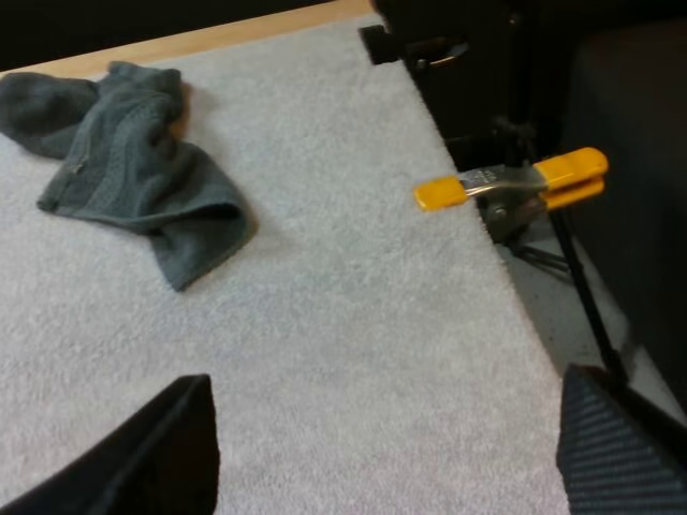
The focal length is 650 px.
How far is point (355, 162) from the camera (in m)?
0.556
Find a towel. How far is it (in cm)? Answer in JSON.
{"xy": [127, 176], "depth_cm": 49.5}
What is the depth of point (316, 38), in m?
0.724
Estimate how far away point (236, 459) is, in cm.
36.9
